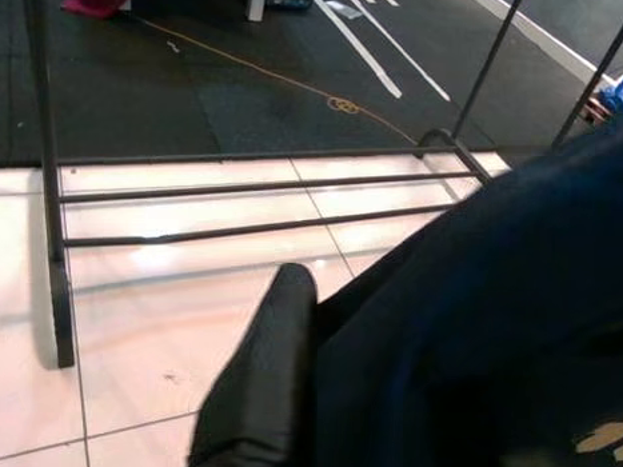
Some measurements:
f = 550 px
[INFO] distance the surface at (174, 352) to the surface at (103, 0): 1.23 metres.
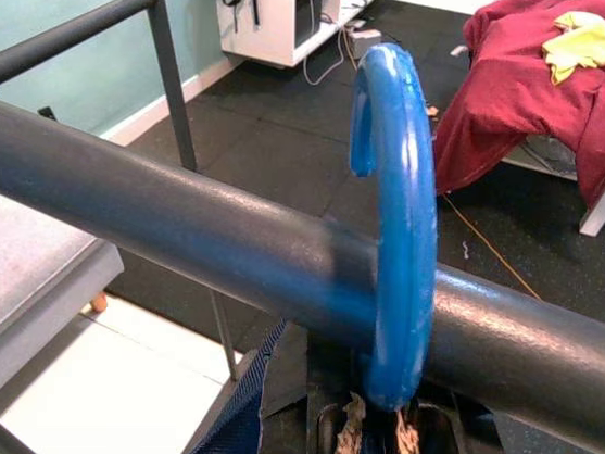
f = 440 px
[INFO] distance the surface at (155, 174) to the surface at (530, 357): 0.07 metres.
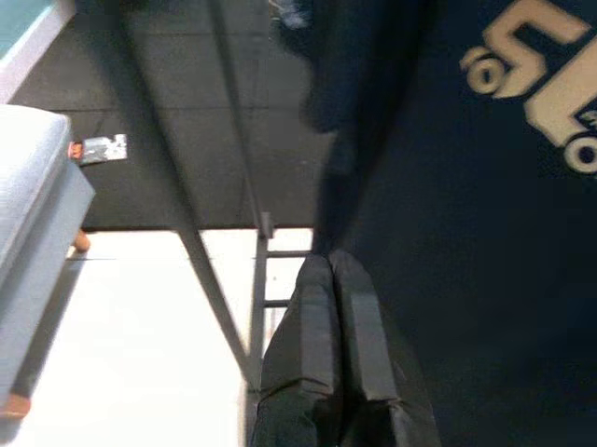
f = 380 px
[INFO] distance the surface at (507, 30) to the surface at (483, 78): 0.03 metres.
